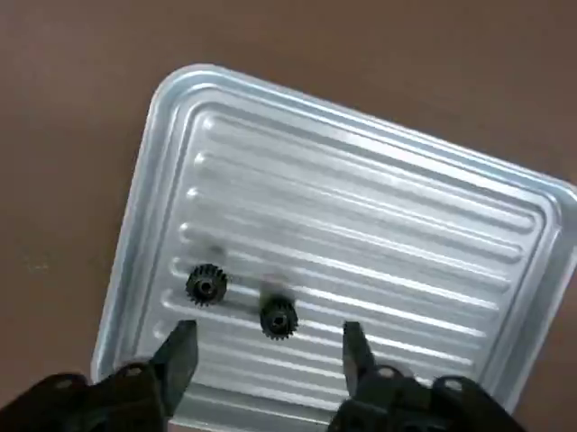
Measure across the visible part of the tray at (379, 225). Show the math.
Actual span ≈ 25.5 cm
Edges: (123, 221), (538, 354)
Span in pixels = √((538 − 123)² + (354 − 221)²) = 436 px
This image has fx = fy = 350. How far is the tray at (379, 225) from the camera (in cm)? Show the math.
Distance from the camera = focal length × actual span / span in pixels = 350 × 25.5 / 436 = 20.5 cm
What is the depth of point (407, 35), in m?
0.188
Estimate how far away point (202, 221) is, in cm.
19.3
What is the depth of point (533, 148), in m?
0.204
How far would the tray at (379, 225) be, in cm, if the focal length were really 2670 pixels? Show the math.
Distance from the camera = focal length × actual span / span in pixels = 2670 × 25.5 / 436 = 156.2 cm
